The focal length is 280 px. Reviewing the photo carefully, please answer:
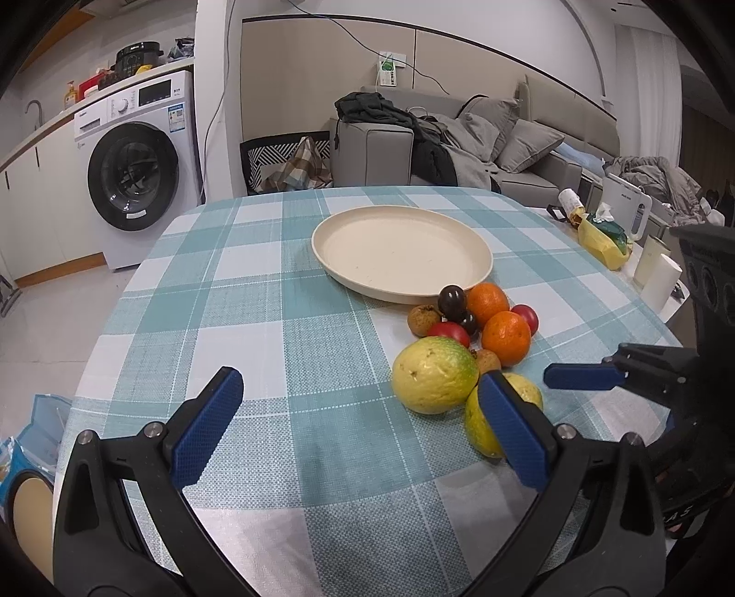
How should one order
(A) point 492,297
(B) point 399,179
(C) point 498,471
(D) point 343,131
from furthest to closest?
(D) point 343,131 → (B) point 399,179 → (A) point 492,297 → (C) point 498,471

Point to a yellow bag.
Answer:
[606, 243]

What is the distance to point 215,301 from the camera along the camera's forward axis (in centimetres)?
24.8

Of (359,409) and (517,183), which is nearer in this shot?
(359,409)

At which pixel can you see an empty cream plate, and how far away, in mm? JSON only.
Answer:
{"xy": [402, 253], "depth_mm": 321}

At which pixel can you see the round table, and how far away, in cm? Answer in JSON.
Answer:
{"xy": [257, 294], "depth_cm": 26.0}

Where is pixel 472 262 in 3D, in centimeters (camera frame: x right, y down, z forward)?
(13.0, -2.9, 30.4)

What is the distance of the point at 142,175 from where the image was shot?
97.8 cm

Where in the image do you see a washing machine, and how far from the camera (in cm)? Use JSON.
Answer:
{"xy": [137, 169], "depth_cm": 97.2}

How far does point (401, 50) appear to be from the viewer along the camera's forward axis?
1.224 m

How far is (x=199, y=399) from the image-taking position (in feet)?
0.264

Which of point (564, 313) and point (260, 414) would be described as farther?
point (564, 313)

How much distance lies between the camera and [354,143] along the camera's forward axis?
100.6 cm

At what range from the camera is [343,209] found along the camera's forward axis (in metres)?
0.436

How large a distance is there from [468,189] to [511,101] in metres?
1.015

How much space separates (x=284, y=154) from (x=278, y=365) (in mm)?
1544

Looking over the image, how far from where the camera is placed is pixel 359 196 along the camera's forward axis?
48.6cm

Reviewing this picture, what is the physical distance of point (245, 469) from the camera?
0.427 ft

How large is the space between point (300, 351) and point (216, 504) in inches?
5.05

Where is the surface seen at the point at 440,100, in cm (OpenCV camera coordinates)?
(49.6, -114.1, 139.2)

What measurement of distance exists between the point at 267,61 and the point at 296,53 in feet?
0.546
